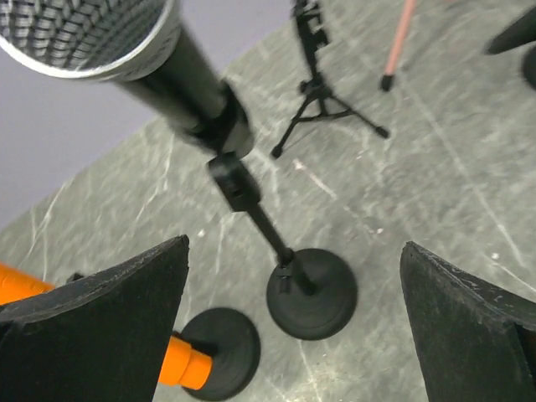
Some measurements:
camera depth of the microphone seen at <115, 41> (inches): 4
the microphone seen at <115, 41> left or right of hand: left
